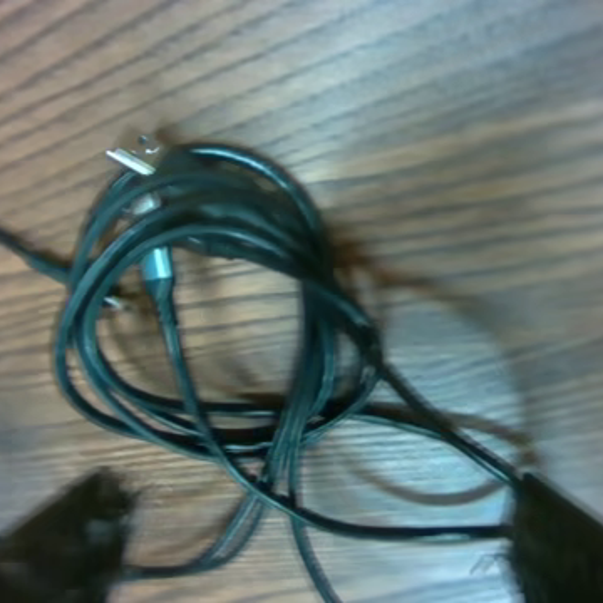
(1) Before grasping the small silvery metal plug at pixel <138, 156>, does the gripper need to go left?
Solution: Yes.
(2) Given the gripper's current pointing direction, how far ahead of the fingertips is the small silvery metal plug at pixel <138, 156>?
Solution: 0.11 m.
